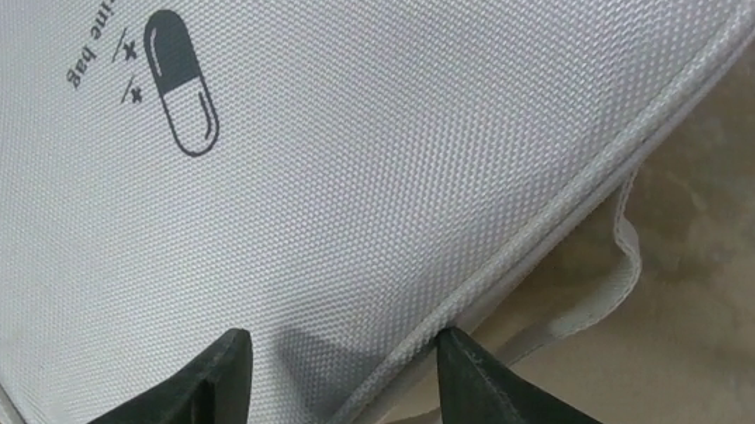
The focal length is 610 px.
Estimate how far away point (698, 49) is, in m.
0.114
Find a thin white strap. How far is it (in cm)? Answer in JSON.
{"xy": [560, 329], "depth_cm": 21.2}
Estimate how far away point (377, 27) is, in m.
0.140
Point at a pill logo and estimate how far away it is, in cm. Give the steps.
Pixel: (175, 69)
Endpoints: (156, 13), (204, 154)
Span in pixels = sqrt((204 - 156)^2 + (154 - 13)^2) = 149 px
Real span: about 4.2 cm
Depth = focal length * real span / span in pixels = 610 * 4.2 / 149 = 17.2 cm
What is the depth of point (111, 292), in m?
0.184
